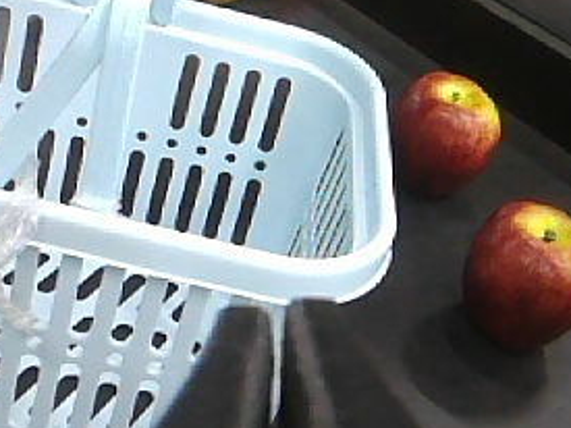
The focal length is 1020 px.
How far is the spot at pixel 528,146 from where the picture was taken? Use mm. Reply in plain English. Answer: I'd estimate 824 mm.
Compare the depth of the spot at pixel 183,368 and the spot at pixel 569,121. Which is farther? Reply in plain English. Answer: The spot at pixel 569,121 lies farther out.
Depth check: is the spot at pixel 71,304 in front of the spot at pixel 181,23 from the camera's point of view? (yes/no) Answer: yes
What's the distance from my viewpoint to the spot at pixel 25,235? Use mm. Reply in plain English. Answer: About 351 mm from the camera.
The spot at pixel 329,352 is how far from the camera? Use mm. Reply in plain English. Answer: The camera is 103 mm from the spot at pixel 329,352.
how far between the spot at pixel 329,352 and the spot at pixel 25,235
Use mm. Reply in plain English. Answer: Roughly 265 mm.
